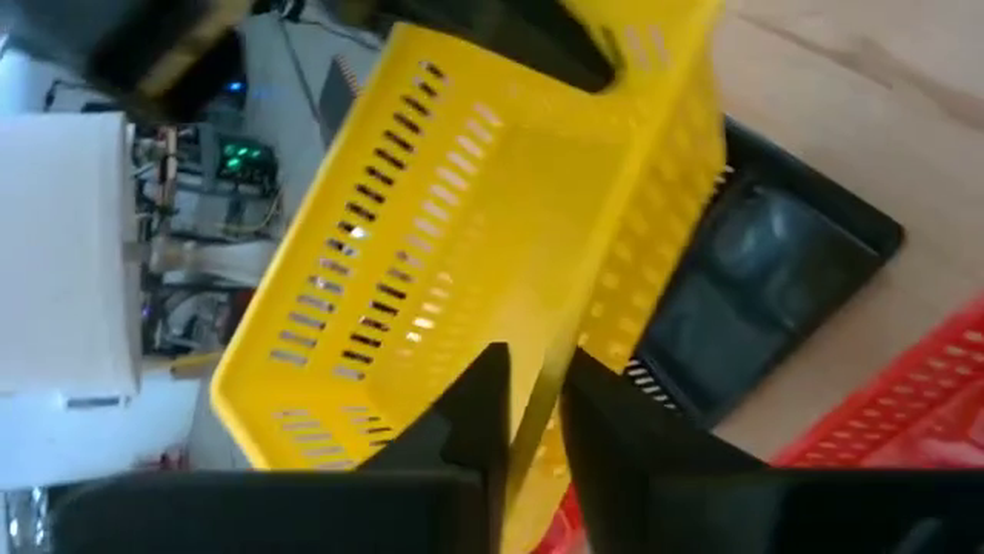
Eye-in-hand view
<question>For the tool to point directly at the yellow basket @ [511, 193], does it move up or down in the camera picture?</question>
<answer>Up.</answer>
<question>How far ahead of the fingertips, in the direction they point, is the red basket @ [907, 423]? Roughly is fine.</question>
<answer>Approximately 0.07 m.</answer>
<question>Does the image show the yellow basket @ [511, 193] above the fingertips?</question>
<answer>Yes.</answer>
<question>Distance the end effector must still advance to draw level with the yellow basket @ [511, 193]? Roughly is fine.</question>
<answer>Approximately 0.10 m.</answer>
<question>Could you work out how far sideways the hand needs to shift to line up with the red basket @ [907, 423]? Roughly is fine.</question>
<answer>0.15 m to the right.</answer>
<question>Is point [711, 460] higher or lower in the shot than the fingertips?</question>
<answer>Lower.</answer>
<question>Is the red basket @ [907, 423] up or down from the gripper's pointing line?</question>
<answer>Down.</answer>
